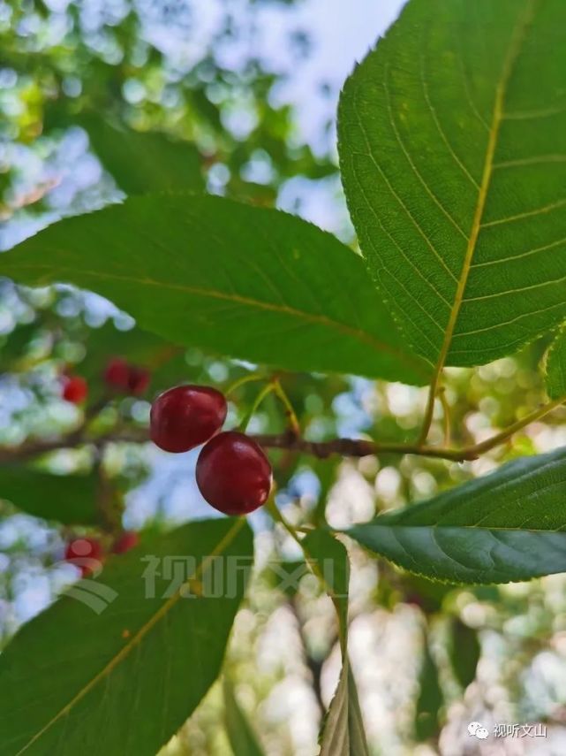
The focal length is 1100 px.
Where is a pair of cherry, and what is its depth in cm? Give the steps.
Location: (220, 453)
Opposite edges: (165, 392), (260, 506)
Size in pixels = √((260 - 165)² + (506 - 392)²) = 148 px
Actual size ≈ 2.1 cm
Depth = focal length × actual size / size in pixels = 1100 × 2.1 / 148 = 15.6 cm
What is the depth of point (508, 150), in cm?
12.1
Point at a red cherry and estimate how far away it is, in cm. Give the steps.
Location: (233, 474)
Opposite edges: (219, 433), (246, 514)
Size in pixels = √((246 - 219)² + (514 - 433)²) = 85 px
Actual size ≈ 1.2 cm
Depth = focal length × actual size / size in pixels = 1100 × 1.2 / 85 = 15.5 cm
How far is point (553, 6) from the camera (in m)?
0.11
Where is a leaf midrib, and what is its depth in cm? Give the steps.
Location: (243, 302)
Opposite edges: (13, 263), (426, 377)
Size in pixels = √((426 - 13)² + (377 - 263)²) = 428 px
Actual size ≈ 6.6 cm
Depth = focal length × actual size / size in pixels = 1100 × 6.6 / 428 = 17.0 cm
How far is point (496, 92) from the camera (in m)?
0.12
